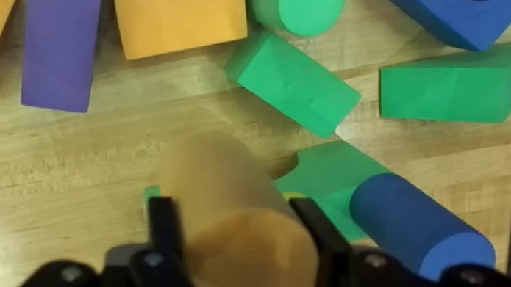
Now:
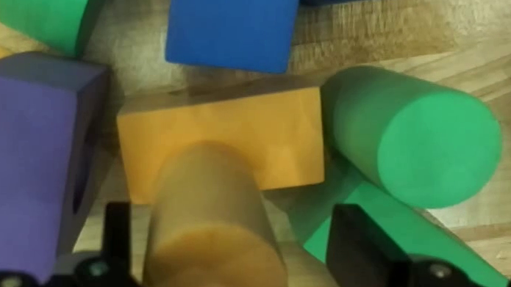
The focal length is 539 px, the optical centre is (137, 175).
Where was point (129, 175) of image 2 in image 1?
[125, 38]
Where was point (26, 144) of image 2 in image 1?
[71, 9]
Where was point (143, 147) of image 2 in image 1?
[133, 19]
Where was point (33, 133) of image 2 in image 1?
[75, 1]
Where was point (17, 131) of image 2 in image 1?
[65, 0]
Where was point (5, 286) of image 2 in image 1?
on the gripper
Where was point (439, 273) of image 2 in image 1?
on the gripper
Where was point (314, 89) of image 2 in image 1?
out of view
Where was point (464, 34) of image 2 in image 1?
out of view
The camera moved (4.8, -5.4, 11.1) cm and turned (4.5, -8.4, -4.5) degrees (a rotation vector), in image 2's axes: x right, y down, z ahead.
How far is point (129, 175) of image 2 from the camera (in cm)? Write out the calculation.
Same point in image 1: (125, 38)
Lens distortion: small
Without the rotation = (125, 38) rotated by (-4.5, 8.4, 4.5) degrees = (213, 84)
Parallax in y = 84 - 175 = -91 px
Pixels from centre = 84 - 175 = -91 px
Depth = (focal length * move down - pixels from centre * move ahead) / parallax = (539 * (-5.4) - (-91) * 11.1) / (-91) = (-2910.6 - (-1010.1)) / (-91) = -1900.5 / (-91) = 20.9 cm
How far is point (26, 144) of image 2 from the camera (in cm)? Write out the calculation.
Same point in image 1: (71, 9)
Lens distortion: small
Without the rotation = (71, 9) rotated by (-4.5, 8.4, 4.5) degrees = (162, 54)
Parallax in x = 162 - 26 = 136 px
Pixels from centre = 162 - 137 = 25 px
Depth = (focal length * move right - pixels from centre * move ahead) / parallax = (539 * 4.8 - 25 * 11.1) / 136 = (2587.2 - 277.5) / 136 = 2309.7 / 136 = 17.0 cm
